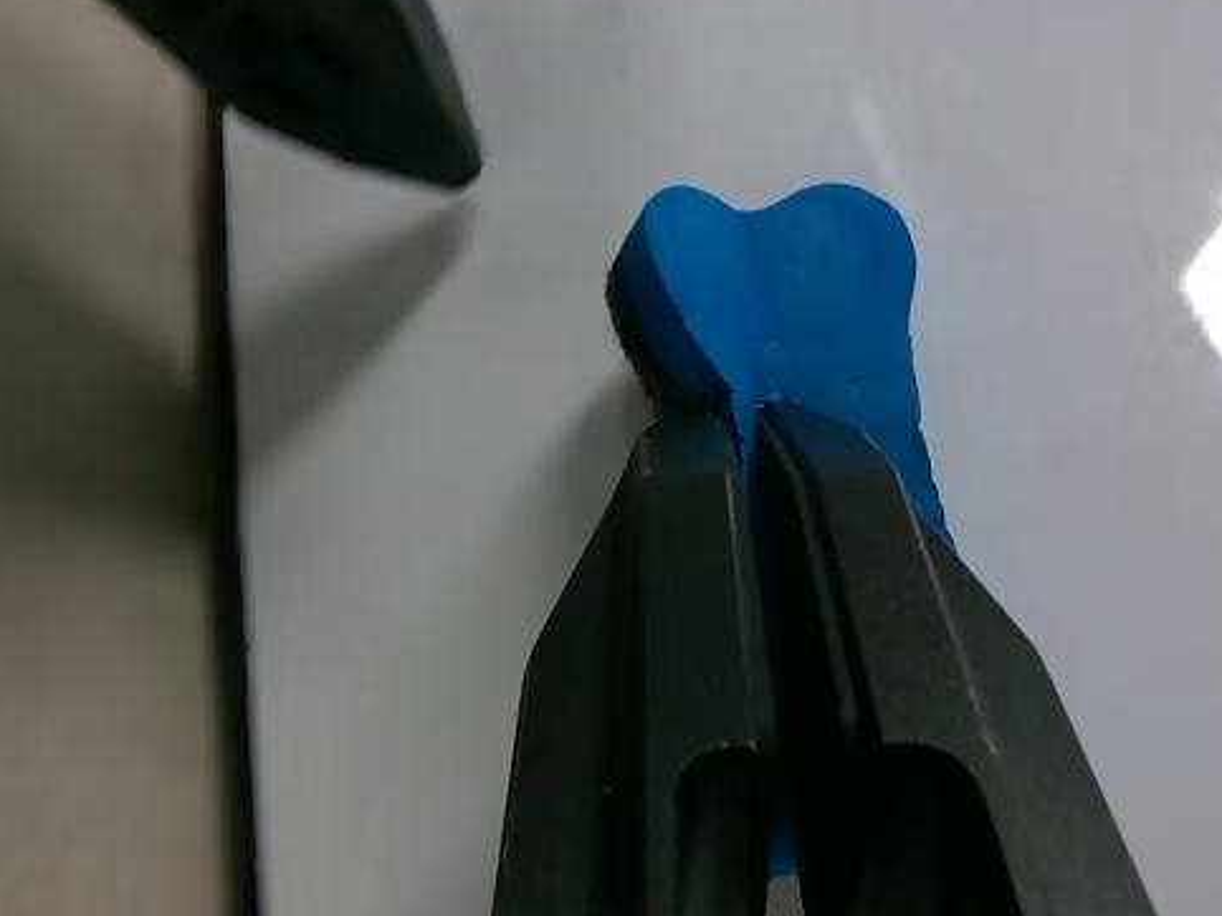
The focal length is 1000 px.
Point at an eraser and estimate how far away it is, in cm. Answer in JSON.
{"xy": [783, 307], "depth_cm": 10.7}
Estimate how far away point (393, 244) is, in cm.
14.5
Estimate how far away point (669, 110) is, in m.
0.14
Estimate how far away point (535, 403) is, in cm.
12.5
